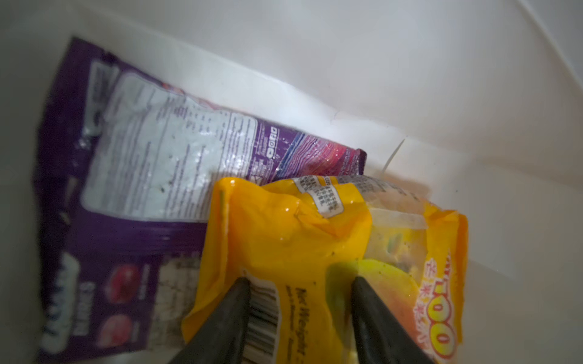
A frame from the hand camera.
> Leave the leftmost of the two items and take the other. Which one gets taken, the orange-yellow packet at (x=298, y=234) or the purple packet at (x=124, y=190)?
the orange-yellow packet
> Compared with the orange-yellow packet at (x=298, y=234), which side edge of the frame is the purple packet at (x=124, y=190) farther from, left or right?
right
